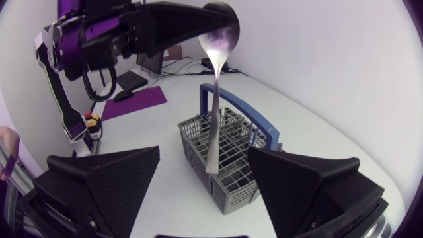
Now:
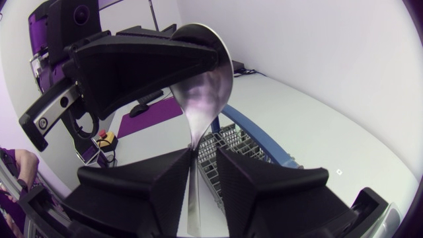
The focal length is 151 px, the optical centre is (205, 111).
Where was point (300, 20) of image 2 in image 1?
[287, 28]
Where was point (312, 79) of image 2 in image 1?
[292, 81]
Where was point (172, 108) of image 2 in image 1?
[156, 96]
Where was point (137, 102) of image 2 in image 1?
[121, 89]
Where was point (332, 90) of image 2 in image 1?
[309, 92]
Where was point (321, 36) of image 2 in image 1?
[304, 44]
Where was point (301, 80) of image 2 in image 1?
[281, 82]
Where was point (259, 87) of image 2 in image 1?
[240, 85]
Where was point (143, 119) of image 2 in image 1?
[128, 105]
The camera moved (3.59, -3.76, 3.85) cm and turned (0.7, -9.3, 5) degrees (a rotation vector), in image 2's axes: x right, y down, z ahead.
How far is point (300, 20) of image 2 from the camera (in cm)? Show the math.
Same point in image 1: (287, 28)
Lens distortion: too large to triangulate
Depth ≈ 46.9 cm
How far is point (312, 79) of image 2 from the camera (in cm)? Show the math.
Same point in image 1: (292, 81)
Lens distortion: too large to triangulate
Depth ≈ 54.7 cm
